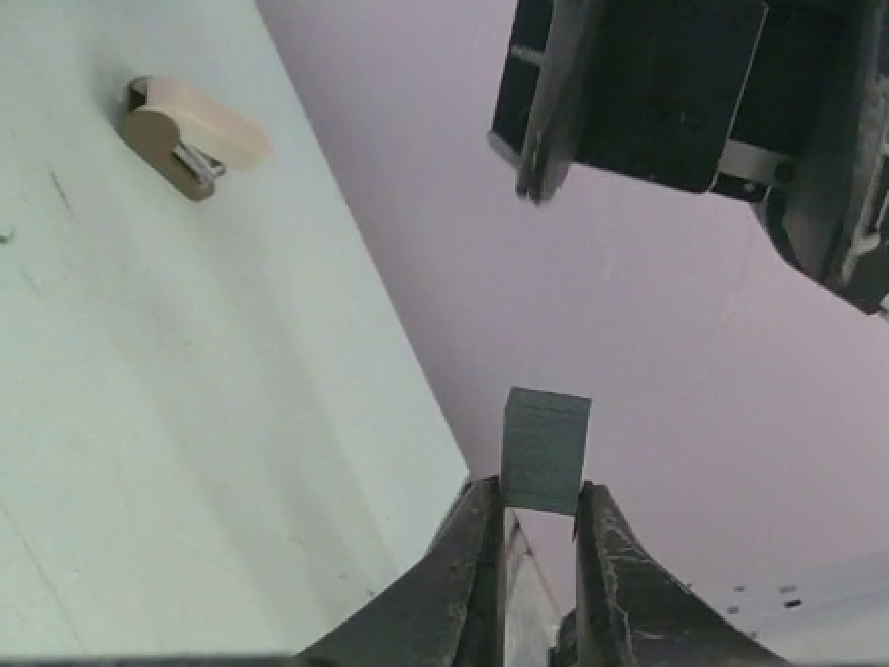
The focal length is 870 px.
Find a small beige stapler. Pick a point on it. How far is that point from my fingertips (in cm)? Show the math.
Where the fingertips would meet: pixel (541, 502), depth ≈ 14.9 cm
Small beige stapler: pixel (184, 132), depth ≈ 41.7 cm
Forward = object depth − fingertip depth = 41.7 − 14.9 = 26.8 cm
Right of the fingertips ≈ -17.5 cm
Down from the fingertips ≈ -14.6 cm
Distance = √(forward² + right² + down²) = √(26.8² + (-17.5)² + (-14.6)²) = 35.2 cm
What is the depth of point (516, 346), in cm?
74.3
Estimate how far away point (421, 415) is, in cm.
66.0
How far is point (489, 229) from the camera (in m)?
0.72
